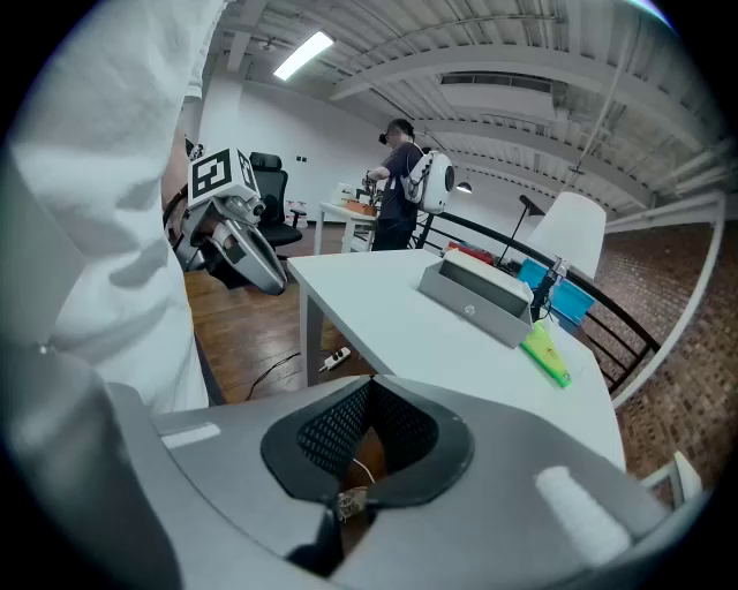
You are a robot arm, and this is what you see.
Depth reading at point (436, 176)? Report lengths in m.
Answer: Point (436, 176) sits about 0.944 m away.
Depth reading at point (502, 382)? Report lengths in m.
Answer: Point (502, 382) sits about 0.199 m away.
Depth reading at point (386, 241)? Report lengths in m.
Answer: Point (386, 241) sits about 1.243 m away.
